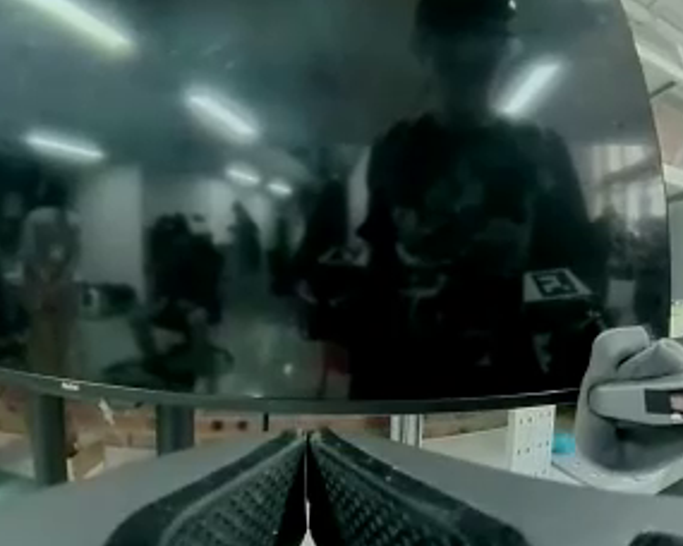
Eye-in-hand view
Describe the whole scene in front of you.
A large dark screen fills most of the view, reflecting a person in dark clothing, bright ceiling lights and parts of a room. Two textured black gripper fingers meet at the bottom centre, and a grey object sits at the right edge. Below the screen there are glimpses of a white perforated panel and something small and blue.

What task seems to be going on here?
It's unclear, but the gripper is being held up facing a dark screen.

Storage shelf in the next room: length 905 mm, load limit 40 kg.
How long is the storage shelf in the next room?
905 mm

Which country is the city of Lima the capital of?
Peru

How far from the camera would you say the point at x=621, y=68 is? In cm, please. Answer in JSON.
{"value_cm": 32.7}

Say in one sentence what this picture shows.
A dark, glossy screen reflects a person and a room with ceiling lights, with gripper fingers at the bottom of the view and a grey object at the right.

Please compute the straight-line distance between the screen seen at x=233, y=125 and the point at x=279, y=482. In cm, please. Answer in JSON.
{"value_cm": 30.9}

